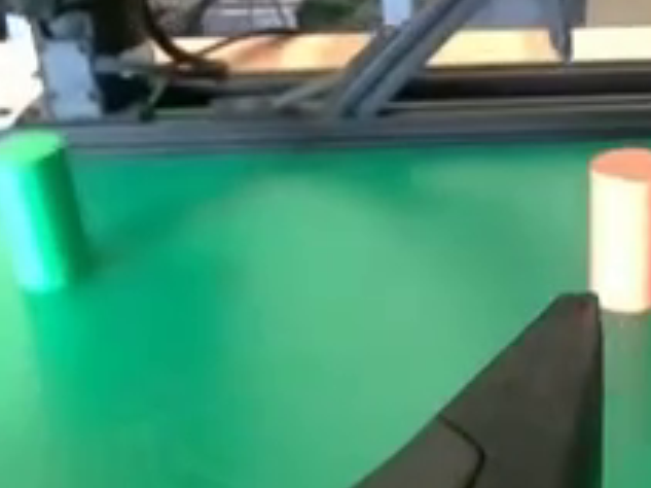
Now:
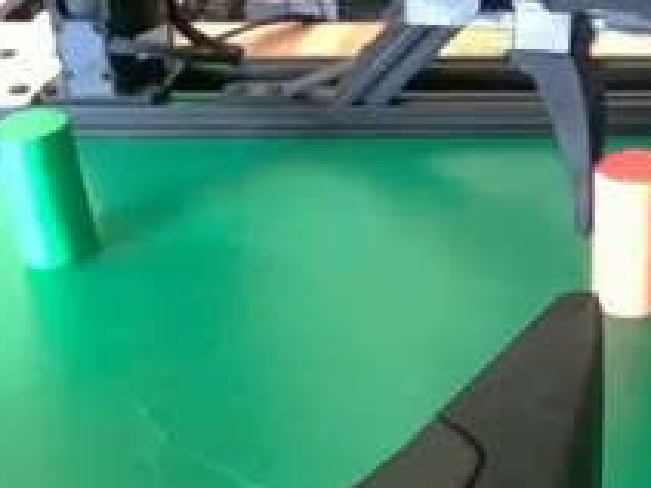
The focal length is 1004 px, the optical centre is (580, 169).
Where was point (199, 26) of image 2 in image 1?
[178, 42]
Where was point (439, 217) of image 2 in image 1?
[436, 226]
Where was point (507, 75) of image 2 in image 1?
[495, 83]
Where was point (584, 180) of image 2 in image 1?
[580, 182]
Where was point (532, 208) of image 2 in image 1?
[526, 212]
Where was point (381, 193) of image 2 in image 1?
[375, 204]
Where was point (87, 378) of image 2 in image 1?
[98, 399]
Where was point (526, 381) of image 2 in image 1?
on the gripper
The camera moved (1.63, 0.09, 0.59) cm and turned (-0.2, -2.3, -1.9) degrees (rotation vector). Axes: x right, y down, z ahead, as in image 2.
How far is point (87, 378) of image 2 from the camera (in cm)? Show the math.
Match in image 1: (98, 399)
Lens distortion: small
Corrected for the turn = (98, 399) rotated by (0.2, 2.3, 1.9) degrees = (140, 376)
Disparity in x = 140 − 87 = 53 px
Pixels from centre = 140 − 580 = -440 px
Depth = (focal length × move right − pixels from centre × move ahead) / disparity = (1004 × 1.63 − (-440) × 0.59) / 53 = (1636.52 − (-259.6)) / 53 = 1896.12 / 53 = 35.8 cm
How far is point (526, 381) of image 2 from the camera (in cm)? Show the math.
Match in image 1: it moves with the camera, so can't triangulate
Depth by eye ≈ 8.2 cm
